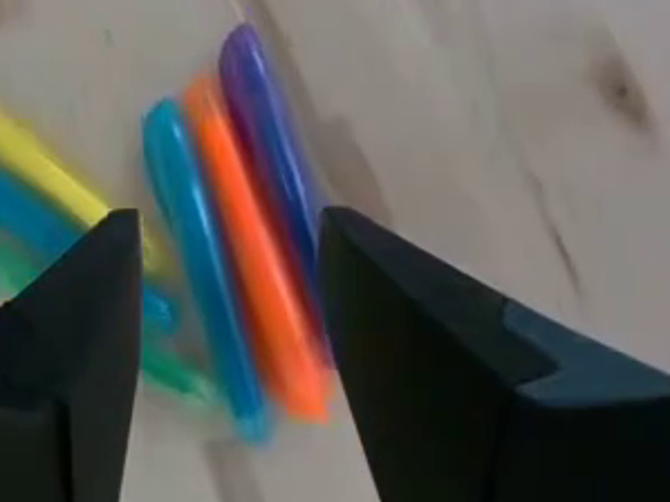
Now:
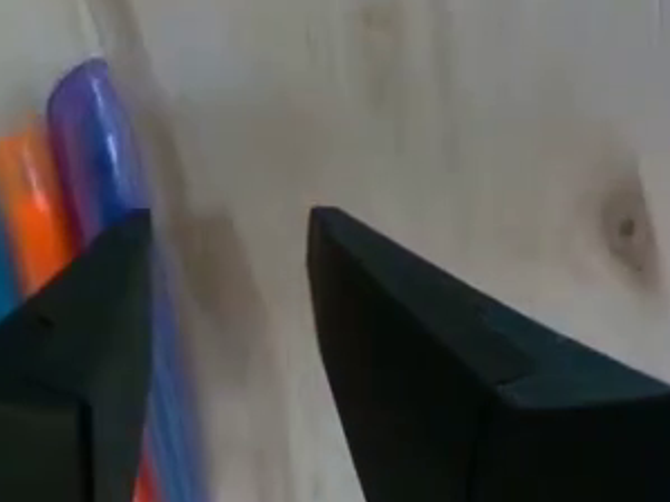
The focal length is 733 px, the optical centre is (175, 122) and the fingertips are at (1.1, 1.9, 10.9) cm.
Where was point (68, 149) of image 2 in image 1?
[233, 85]
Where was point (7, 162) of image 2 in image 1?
[195, 98]
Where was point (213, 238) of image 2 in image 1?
[336, 137]
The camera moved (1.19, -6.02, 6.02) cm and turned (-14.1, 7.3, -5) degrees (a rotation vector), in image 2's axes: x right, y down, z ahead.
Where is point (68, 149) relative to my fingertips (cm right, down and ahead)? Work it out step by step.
Match in image 1: (233, 85)
Lens distortion: small
With the camera's turn undone = (233, 85) rotated by (14.1, -7.3, 5) degrees = (151, -100)
Shift in y = -100 - 149 = -249 px
Pixels from centre = -100 - 122 = -222 px
Depth = (focal length * move down - pixels from centre * move ahead) / shift = (733 * (-6.02) - (-222) * 6.02) / (-249) = (-4412.66 - (-1336.44)) / (-249) = -3076.22 / (-249) = 12.4 cm
Right of the camera = (x - centre x) * depth / focal length = (68 - 175) * 12.4 / 733 = -1.8 cm
Down from the camera = (y - centre y) * depth / focal length = (149 - 122) * 12.4 / 733 = 0.5 cm
Offset = (right, down, depth) - fingertips = (-1.8, 0.5, 12.4) - (1.1, 1.9, 10.9) = (-2.9, -1.4, 1.5) cm
Is that point where the fingertips would close? no
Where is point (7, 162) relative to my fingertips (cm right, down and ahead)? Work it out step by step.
Match in image 1: (195, 98)
Lens distortion: small
With the camera's turn undone = (195, 98) rotated by (14.1, -7.3, 5) degrees = (110, -91)
Shift in y = -91 - 162 = -253 px
Pixels from centre = -91 - 122 = -213 px
Depth = (focal length * move down - pixels from centre * move ahead) / shift = (733 * (-6.02) - (-213) * 6.02) / (-253) = (-4412.66 - (-1282.26)) / (-253) = -3130.4 / (-253) = 12.4 cm
Right of the camera = (x - centre x) * depth / focal length = (7 - 175) * 12.4 / 733 = -2.8 cm
Down from the camera = (y - centre y) * depth / focal length = (162 - 122) * 12.4 / 733 = 0.7 cm
Offset = (right, down, depth) - fingertips = (-2.8, 0.7, 12.4) - (1.1, 1.9, 10.9) = (-3.9, -1.2, 1.5) cm
Is that point where the fingertips would close? no
